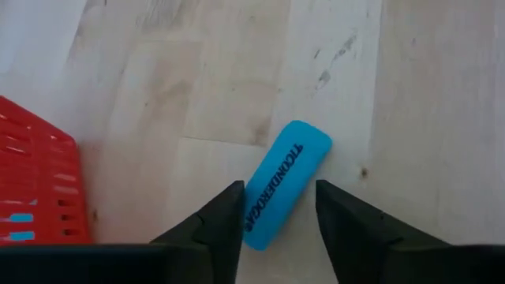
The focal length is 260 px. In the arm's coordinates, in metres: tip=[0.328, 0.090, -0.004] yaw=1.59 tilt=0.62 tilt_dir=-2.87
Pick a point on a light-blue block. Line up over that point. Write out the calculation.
Light-blue block: at (285, 185)
Spot straight below the gripper: (278, 190)
Offset right in the picture ~ 0.003 m
Offset up in the picture ~ 0.002 m
Picture right, in the arm's axes = (cos(yaw), sin(yaw)) = (cos(1.59), sin(1.59)) = (-0.019, 1.000)
Picture up, in the arm's axes = (-sin(yaw), cos(yaw)) = (-1.000, -0.019)
Move = offset right * picture right + offset up * picture up = 0.003 * (-0.019, 1.000) + 0.002 * (-1.000, -0.019) = (-0.002, 0.003) m
New position = tip + move = (0.328, 0.090) + (-0.002, 0.003) = (0.326, 0.093) m
Length of the move = sqrt((-0.002)**2 + 0.003**2) = 0.004 m
Lined up to begin with (within 0.02 m)? 0.004 < 0.02, so yes
